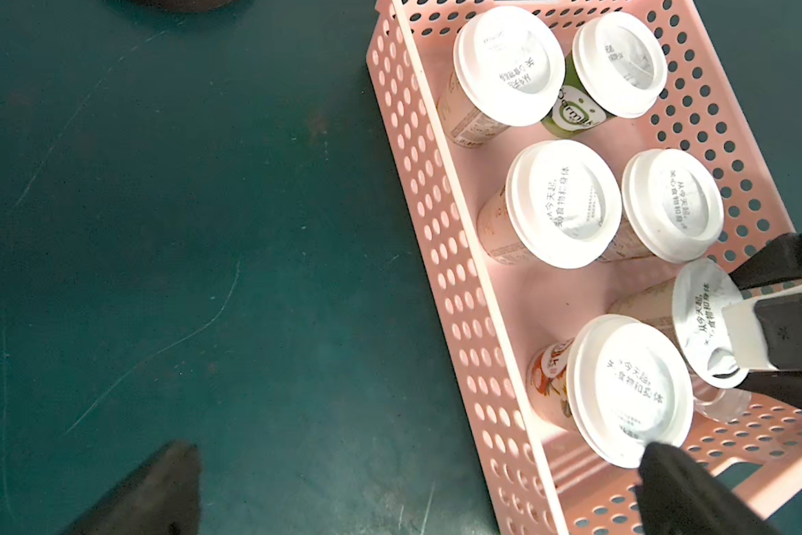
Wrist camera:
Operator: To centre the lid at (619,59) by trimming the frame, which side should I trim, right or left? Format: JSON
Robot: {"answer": "left"}
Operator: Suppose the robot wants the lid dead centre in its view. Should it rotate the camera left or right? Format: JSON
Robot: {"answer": "right"}
